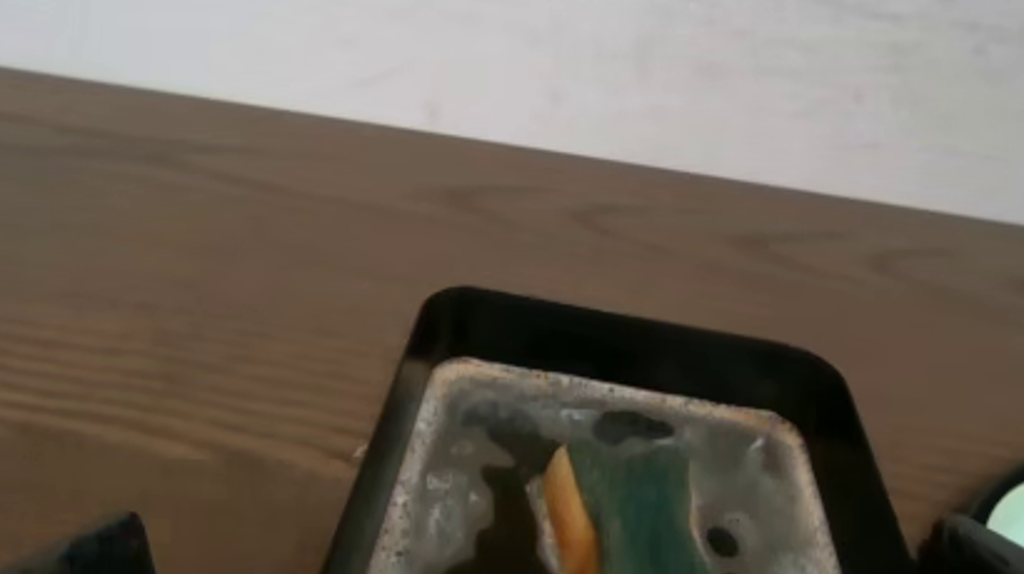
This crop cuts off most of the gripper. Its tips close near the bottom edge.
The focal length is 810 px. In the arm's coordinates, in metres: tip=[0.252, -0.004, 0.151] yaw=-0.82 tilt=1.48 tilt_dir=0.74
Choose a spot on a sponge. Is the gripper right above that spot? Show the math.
Sponge: at (648, 567)
Going straight down, the gripper lands: below the picture
Error right in the picture: about 0.059 m
Error up in the picture: about 0.110 m
Picture right, in the arm's axes = (cos(yaw), sin(yaw)) = (cos(-0.82), sin(-0.82)) = (0.682, -0.731)
Picture up, in the arm's axes = (-sin(yaw), cos(yaw)) = (0.731, 0.682)
Move = error right * picture right + error up * picture up = 0.059 * (0.682, -0.731) + 0.110 * (0.731, 0.682) = (0.121, 0.032) m
Goal = tip + move = (0.252, -0.004) + (0.121, 0.032) = (0.373, 0.028) m
Length of the move = sqrt(0.121^2 + 0.032^2) = 0.125 m
Lined up (within 0.02 m)? 0.125 >= 0.02, so no
